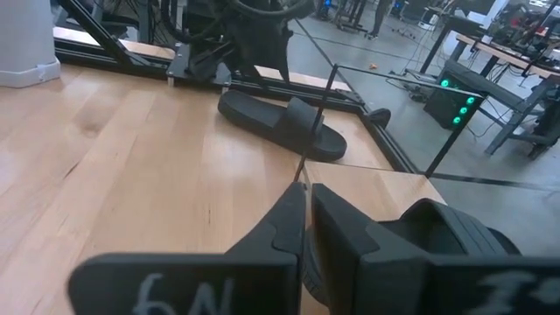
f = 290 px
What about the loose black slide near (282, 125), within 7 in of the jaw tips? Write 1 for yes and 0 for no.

0

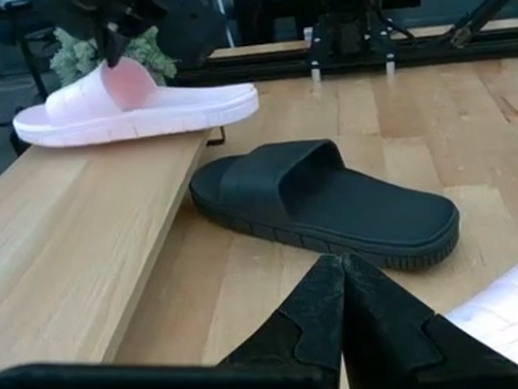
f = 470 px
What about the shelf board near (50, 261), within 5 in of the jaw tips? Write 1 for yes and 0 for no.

0

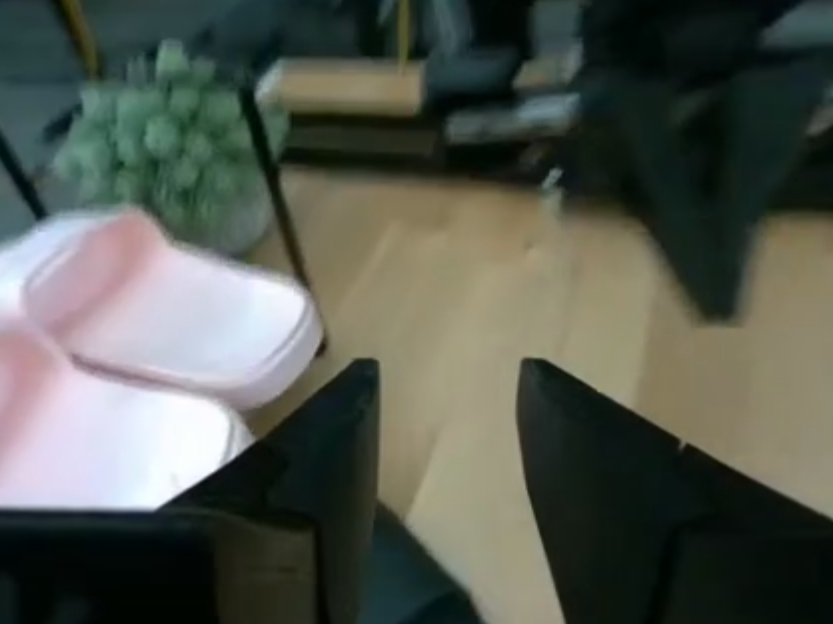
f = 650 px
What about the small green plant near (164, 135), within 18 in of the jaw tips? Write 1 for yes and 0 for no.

1

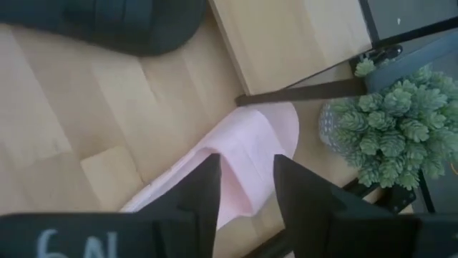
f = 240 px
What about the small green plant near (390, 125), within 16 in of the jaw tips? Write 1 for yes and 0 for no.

1

